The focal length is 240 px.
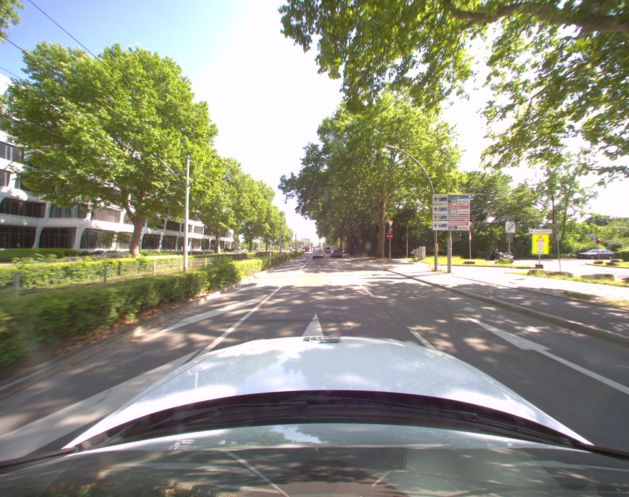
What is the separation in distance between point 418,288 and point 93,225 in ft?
156

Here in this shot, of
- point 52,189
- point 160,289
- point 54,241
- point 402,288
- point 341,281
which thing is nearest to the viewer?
point 160,289

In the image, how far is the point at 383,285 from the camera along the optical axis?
10204 millimetres

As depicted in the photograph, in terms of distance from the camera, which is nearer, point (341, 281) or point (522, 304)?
point (522, 304)

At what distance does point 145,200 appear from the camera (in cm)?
2889

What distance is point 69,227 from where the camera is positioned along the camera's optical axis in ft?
112

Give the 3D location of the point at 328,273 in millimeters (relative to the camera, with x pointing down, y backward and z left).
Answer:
(1643, -15109, -610)

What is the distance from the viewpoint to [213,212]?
148 feet

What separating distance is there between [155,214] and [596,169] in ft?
137

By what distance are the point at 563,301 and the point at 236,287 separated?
10.6m

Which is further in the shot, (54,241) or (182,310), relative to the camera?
(54,241)

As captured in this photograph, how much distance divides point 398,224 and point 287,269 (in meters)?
21.3

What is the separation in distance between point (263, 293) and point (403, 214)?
27839 millimetres

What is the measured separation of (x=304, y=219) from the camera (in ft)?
102

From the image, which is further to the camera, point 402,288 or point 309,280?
point 309,280

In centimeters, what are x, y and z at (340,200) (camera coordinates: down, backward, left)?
(-623, -3164, -285)

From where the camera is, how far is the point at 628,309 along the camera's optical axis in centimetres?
539

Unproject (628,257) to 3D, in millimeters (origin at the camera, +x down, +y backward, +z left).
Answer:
(1392, -30637, -40323)

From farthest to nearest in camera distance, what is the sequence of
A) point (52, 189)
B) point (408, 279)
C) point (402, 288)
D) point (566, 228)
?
1. point (566, 228)
2. point (52, 189)
3. point (408, 279)
4. point (402, 288)

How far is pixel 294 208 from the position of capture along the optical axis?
31931 millimetres

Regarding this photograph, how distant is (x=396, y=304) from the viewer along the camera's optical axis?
21.3 feet

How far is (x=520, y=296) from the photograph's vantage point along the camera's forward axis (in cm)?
719

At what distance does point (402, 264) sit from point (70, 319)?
2296 cm
